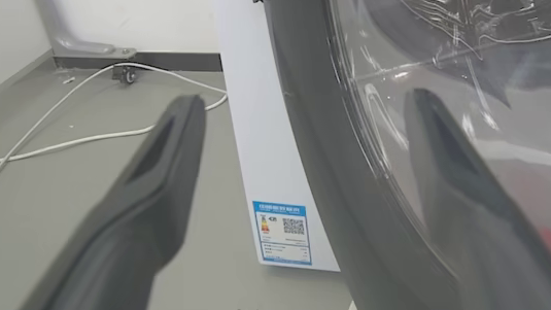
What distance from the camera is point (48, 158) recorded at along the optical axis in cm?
105.7

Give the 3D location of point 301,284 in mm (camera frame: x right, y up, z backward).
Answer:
(35, -174, -723)

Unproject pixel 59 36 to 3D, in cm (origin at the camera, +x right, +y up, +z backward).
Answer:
(-54.0, 29.7, -128.0)

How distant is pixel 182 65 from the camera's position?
1.264m

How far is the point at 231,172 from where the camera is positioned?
935 millimetres

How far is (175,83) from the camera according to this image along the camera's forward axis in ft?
4.004

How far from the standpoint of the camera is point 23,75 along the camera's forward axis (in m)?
1.228

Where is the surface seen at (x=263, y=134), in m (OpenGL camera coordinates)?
(-0.015, 0.024, -0.578)

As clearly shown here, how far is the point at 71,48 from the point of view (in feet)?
4.207

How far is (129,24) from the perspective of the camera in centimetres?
123.3

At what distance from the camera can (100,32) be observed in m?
1.273

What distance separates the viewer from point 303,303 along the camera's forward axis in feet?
2.297
